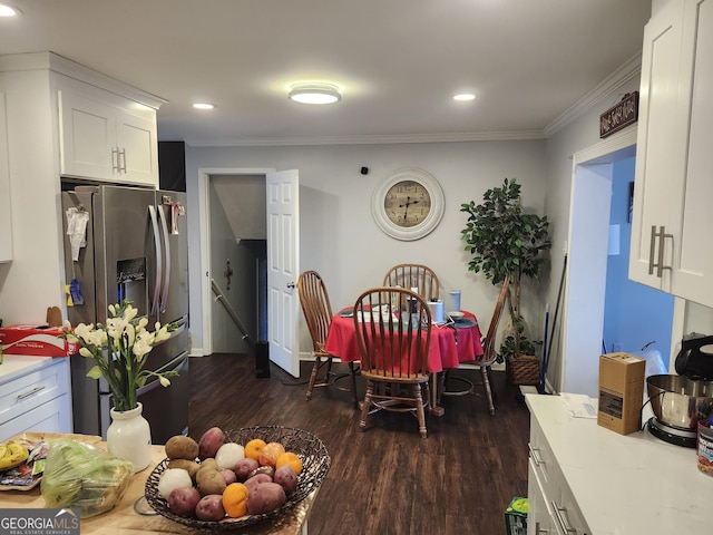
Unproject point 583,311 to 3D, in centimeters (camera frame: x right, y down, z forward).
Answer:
(167, 32, 363)

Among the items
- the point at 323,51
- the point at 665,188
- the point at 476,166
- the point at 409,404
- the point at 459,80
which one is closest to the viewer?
the point at 665,188

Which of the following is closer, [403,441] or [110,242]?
[110,242]

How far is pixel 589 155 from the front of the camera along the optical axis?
3295mm

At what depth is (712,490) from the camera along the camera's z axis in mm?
1306

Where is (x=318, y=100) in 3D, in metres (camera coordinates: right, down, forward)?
(-0.25, -1.08, 3.18)

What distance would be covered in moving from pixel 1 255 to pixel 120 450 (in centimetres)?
174

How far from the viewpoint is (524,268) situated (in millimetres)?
4469

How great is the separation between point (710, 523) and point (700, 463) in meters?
0.28

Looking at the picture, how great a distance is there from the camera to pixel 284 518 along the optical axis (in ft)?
3.83

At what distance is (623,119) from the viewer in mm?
2641

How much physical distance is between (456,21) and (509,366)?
129 inches

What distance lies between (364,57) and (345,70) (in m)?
0.26

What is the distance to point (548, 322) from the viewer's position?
4289mm

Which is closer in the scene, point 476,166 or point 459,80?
point 459,80

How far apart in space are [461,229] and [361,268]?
1.10m

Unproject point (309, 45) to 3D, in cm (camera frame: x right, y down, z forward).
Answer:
(-23, -106, 234)

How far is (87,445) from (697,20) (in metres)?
1.99

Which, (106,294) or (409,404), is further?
(409,404)

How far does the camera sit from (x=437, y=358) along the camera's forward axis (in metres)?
3.48

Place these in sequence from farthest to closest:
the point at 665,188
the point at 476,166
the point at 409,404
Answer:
1. the point at 476,166
2. the point at 409,404
3. the point at 665,188

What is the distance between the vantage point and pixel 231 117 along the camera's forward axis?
4.07 meters

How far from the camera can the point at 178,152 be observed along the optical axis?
526 cm
